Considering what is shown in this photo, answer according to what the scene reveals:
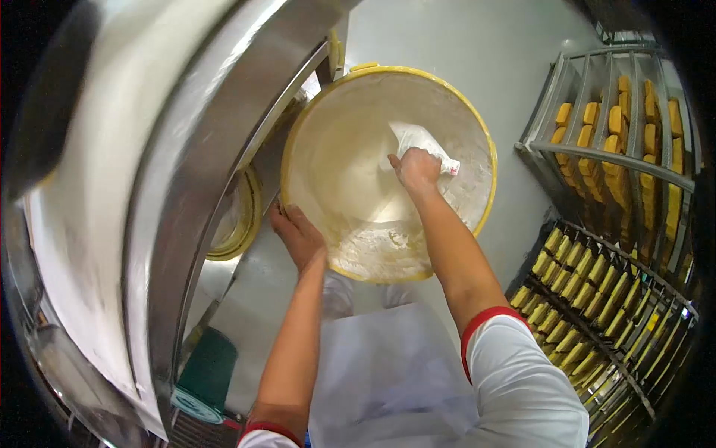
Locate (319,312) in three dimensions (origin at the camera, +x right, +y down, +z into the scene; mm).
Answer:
(-71, 151, 381)

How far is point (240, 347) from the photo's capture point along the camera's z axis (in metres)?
1.320

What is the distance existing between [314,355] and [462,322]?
0.242 m

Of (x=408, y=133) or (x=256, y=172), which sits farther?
(x=256, y=172)

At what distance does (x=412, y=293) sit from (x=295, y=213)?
48.7cm

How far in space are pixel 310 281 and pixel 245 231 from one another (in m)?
0.473

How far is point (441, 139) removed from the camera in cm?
58.8

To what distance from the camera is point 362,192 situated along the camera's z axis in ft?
2.684

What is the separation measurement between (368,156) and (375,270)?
435 mm

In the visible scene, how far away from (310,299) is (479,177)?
45.0 cm

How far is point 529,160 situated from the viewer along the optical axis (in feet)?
3.005

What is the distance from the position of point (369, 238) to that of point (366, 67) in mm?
470

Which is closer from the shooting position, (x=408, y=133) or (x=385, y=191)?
(x=408, y=133)

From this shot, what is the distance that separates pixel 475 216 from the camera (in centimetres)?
48.6

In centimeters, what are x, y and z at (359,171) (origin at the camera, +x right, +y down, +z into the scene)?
(0.0, -18.8, 78.7)

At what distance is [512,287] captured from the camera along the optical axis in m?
1.237

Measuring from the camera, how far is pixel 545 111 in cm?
74.9

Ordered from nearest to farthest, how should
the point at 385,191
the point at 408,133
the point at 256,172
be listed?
the point at 408,133 < the point at 256,172 < the point at 385,191

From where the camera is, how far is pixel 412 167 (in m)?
0.485

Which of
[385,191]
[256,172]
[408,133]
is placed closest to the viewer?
[408,133]

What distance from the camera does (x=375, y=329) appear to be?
562mm

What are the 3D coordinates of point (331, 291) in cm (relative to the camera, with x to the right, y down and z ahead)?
(-10.3, 23.6, 80.9)
